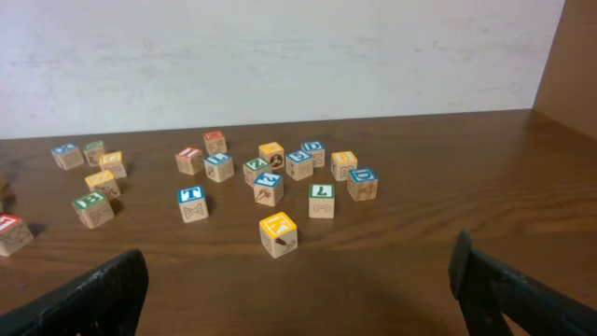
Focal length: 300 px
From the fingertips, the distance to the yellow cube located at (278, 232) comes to 21 centimeters.
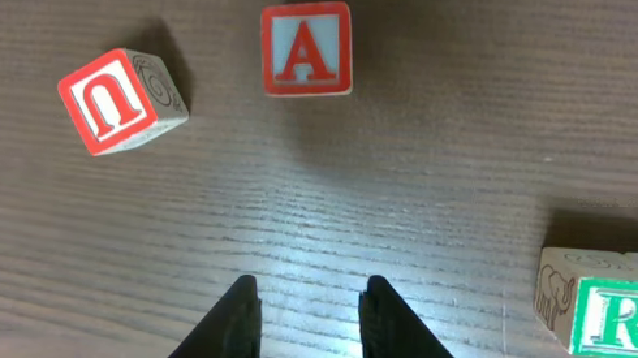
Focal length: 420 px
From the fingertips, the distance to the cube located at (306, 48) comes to 8 centimeters.
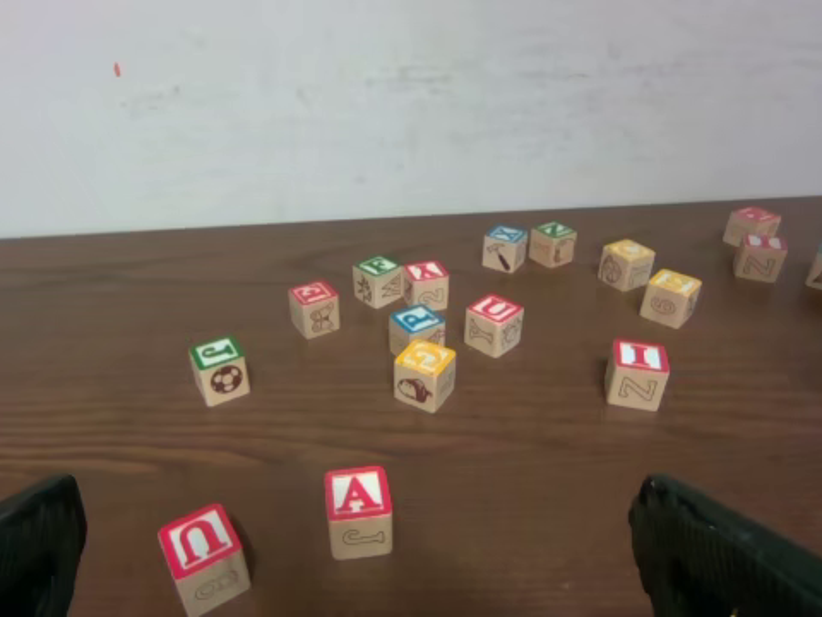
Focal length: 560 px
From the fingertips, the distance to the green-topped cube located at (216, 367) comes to 27 centimeters.
